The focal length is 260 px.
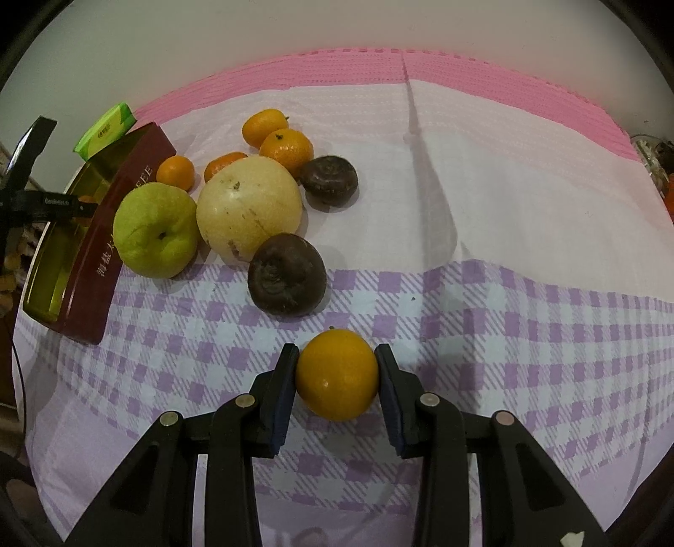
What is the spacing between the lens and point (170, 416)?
63mm

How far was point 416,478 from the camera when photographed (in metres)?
0.096

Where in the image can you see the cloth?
[485, 80]

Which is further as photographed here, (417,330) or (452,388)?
(417,330)

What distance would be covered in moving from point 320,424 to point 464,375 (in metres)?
0.072

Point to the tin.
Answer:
(105, 248)

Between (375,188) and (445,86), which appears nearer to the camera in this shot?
(375,188)

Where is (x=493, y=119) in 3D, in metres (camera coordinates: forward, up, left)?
(0.185, 0.167, -0.160)

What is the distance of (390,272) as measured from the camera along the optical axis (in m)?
0.139

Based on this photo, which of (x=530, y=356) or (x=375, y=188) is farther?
(x=375, y=188)

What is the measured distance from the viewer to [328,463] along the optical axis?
0.347ft

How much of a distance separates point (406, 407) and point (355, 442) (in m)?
0.053

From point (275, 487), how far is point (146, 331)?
133 mm

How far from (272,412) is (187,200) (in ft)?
0.441

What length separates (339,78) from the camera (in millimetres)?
240

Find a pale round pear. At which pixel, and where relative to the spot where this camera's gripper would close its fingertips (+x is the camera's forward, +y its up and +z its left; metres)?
[250, 207], offset (-0.010, 0.075, 0.043)

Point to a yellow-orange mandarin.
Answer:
[336, 375]

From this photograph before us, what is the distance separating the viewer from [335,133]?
0.194 m

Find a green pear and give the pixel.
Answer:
(156, 229)

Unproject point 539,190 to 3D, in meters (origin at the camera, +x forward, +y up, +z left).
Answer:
(0.147, 0.075, -0.162)

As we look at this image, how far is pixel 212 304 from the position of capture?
146mm

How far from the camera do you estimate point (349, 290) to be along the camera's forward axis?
13.8 cm
